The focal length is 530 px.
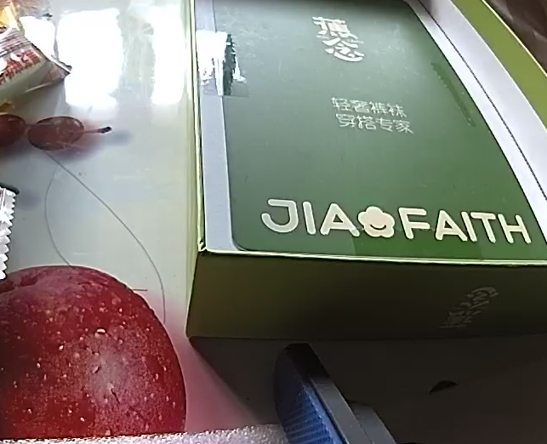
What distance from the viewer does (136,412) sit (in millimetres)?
114

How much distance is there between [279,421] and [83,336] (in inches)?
2.10

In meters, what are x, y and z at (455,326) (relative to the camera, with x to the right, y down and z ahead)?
(0.052, 0.028, 0.139)

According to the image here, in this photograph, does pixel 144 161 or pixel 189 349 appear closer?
pixel 189 349

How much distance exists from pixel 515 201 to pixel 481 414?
9.1cm

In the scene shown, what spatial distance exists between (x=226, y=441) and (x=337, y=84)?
153 mm

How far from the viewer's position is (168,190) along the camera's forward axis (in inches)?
6.32

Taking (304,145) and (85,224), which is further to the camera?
(304,145)

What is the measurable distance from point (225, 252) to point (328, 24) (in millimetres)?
184

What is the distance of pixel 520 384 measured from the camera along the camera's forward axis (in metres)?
0.138

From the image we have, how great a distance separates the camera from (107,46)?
0.687 feet

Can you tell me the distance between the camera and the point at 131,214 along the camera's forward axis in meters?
0.151

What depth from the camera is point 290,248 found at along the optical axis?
6.01 inches

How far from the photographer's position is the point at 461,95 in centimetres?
23.2

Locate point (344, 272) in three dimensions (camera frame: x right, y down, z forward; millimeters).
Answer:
(15, 11, 112)

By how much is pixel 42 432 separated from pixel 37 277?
4.4 cm

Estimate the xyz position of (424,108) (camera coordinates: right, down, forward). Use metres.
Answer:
(0.067, -0.047, 0.216)

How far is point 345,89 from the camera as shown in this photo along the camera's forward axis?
212 mm

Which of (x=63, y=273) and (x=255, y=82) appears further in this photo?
(x=255, y=82)

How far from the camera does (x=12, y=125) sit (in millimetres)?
166

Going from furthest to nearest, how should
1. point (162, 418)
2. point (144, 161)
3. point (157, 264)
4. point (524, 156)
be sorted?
point (524, 156) > point (144, 161) > point (157, 264) > point (162, 418)

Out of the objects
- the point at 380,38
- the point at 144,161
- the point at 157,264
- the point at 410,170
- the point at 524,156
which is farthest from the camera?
the point at 380,38

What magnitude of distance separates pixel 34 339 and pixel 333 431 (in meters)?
0.077
